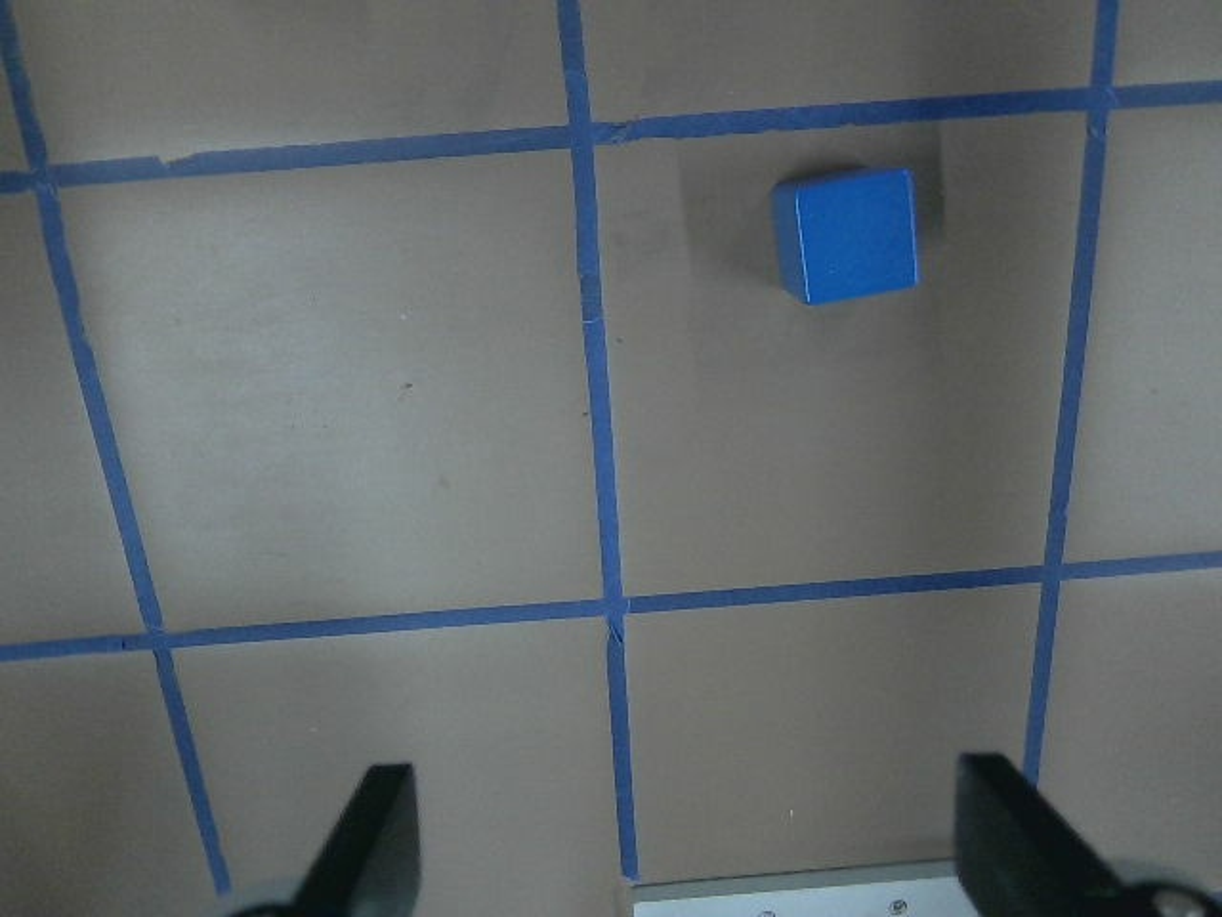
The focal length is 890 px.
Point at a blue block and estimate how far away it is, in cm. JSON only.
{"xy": [846, 224], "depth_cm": 36.7}
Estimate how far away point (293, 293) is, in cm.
41.6
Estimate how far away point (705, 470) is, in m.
0.452
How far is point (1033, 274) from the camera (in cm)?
42.5
